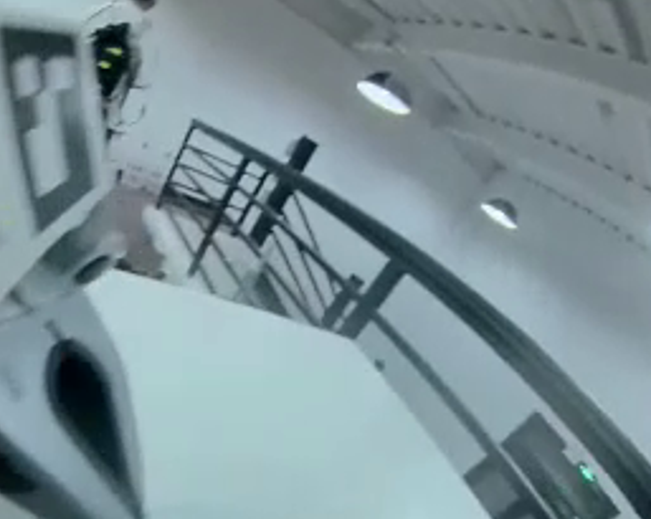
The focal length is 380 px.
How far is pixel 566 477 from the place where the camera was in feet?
15.336

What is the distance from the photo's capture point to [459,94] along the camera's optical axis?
17.278ft

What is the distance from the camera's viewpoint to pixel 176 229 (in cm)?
306.8

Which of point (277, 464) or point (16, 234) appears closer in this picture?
point (16, 234)

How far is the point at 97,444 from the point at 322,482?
0.895ft

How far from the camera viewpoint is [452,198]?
6.386 metres

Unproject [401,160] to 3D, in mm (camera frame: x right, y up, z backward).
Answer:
(1067, 1397, -5810)

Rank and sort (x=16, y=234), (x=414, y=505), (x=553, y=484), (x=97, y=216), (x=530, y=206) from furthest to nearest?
(x=530, y=206), (x=553, y=484), (x=414, y=505), (x=97, y=216), (x=16, y=234)

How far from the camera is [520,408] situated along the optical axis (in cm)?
520.7

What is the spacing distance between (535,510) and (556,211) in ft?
19.453

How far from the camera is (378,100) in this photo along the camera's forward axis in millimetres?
4074

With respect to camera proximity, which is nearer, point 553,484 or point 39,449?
point 39,449

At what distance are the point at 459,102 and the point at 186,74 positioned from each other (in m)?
3.478

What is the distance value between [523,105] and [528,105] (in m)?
0.100

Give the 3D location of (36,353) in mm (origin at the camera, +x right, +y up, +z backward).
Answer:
(-96, -25, -104)

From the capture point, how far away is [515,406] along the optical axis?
5255 millimetres

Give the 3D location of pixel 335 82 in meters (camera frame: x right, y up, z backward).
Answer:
(0.179, 2.191, -5.013)

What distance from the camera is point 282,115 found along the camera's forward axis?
16.130ft

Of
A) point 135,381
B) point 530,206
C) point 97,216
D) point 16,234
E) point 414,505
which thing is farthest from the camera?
point 530,206

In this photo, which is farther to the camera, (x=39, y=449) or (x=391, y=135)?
(x=391, y=135)

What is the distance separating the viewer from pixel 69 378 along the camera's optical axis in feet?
0.454

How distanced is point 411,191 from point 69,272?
6184mm

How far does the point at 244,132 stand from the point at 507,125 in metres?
3.316
